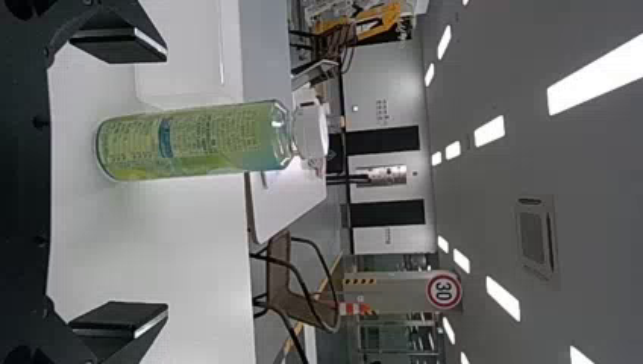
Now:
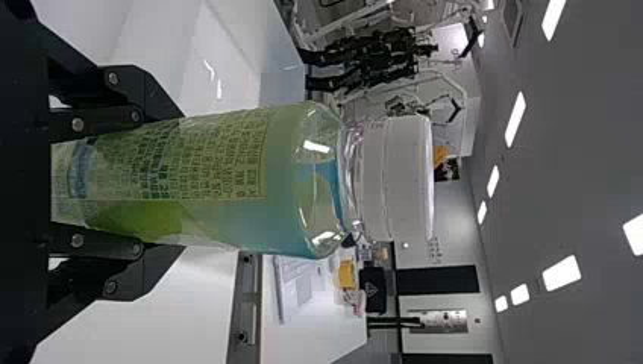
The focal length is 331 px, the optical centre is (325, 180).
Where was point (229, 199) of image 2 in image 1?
moved
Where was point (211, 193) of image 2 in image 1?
moved
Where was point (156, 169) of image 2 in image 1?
moved
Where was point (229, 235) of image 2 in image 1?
moved
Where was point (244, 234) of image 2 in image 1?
moved
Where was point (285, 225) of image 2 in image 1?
moved
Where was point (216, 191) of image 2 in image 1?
moved
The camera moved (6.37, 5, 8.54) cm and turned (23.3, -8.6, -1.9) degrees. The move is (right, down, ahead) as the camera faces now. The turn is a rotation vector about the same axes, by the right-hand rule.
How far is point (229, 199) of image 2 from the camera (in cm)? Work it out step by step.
In image 1: it moved, so can't triangulate
Depth: about 10.3 cm
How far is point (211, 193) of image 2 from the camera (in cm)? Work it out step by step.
In image 1: it moved, so can't triangulate
Depth: about 10.4 cm
